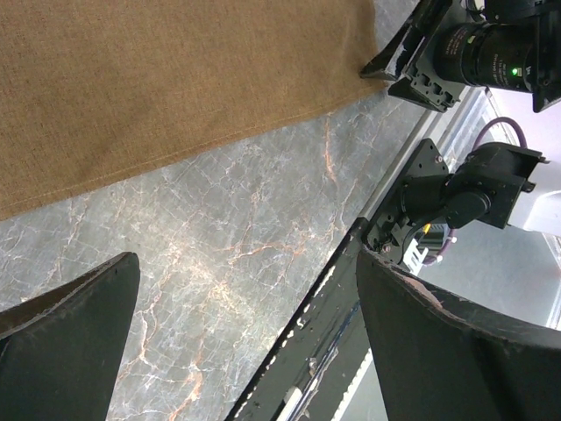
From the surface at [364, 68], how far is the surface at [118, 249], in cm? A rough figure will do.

About 37 cm, straight-line.

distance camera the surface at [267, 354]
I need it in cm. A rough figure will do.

Roughly 39 cm from the viewpoint.

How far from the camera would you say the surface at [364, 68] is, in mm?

Somewhere near 486 mm.

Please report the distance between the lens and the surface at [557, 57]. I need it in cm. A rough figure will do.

The depth is 31 cm.

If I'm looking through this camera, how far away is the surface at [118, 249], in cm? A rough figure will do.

The depth is 31 cm.

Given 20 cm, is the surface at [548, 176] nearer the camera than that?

No

